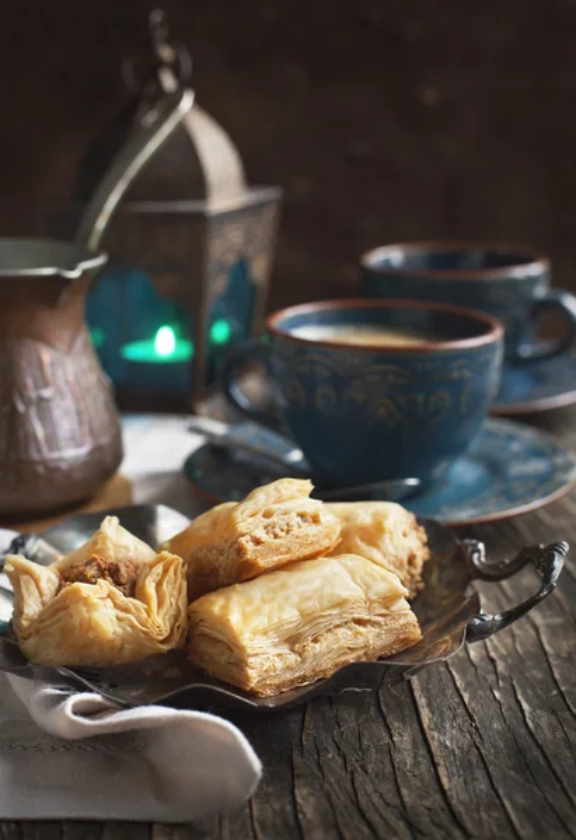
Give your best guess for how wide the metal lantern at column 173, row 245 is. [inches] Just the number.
3.8
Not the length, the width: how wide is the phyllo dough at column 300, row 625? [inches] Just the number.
1.3
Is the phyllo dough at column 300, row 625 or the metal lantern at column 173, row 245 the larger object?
metal lantern
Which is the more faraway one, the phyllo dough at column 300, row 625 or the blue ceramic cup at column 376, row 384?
blue ceramic cup
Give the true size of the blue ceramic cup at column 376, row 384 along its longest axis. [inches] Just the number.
4.0
